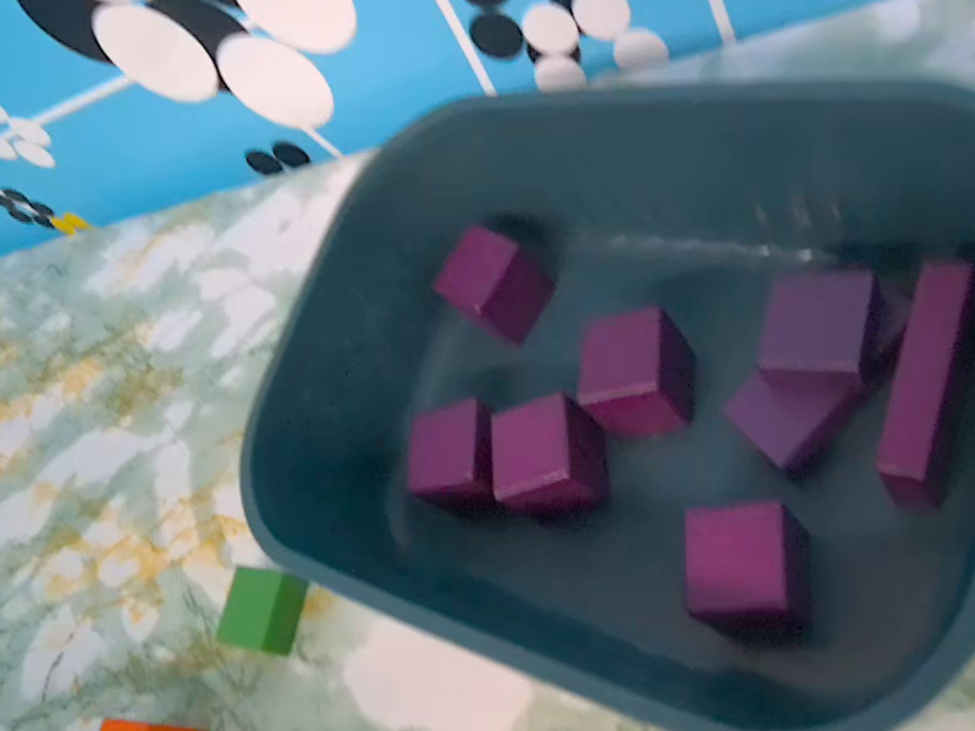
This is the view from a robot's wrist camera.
In the picture, would the purple cube at x=635, y=388 be moved right or left to get to the small dark purple wooden block at x=447, y=470?

left

Is the width of the purple brick at x=545, y=439 over 1 cm? Write 1 for yes and 0 for no.

1

Is the purple cube at x=635, y=388 thinner than 6 cm in width? Write 1 for yes and 0 for no.

1

Relative to the purple brick at x=545, y=439, where is the small dark purple wooden block at x=447, y=470 along the camera's left/right, up/down and forward/back axes?

3.5 cm to the left / 0.9 cm down / 1.5 cm forward

